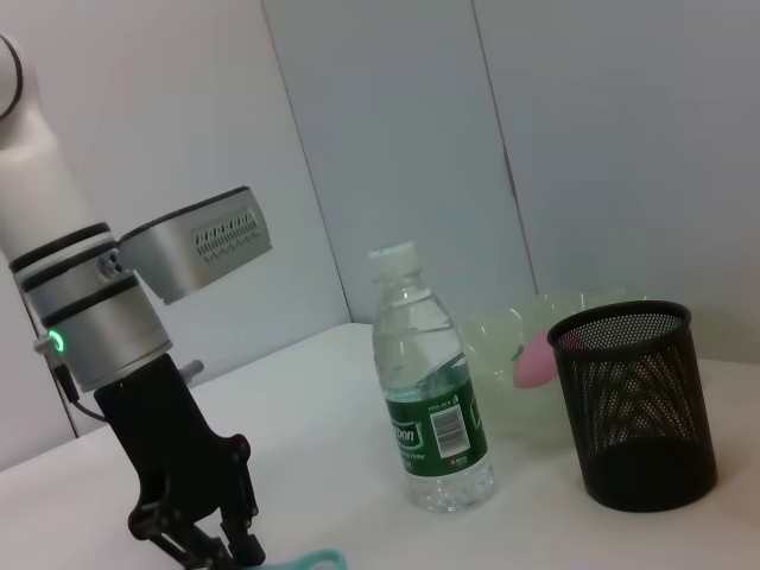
**Would a negative result for the width of the bottle located at (420,362) minus the width of the cap located at (392,261) indicate a calculation mistake?
[A] no
[B] yes**
B

**For a grab at the centre of this view, which way would the grab be too far relative to the pen holder located at (626,359), left or right?
[A] left
[B] right**
A

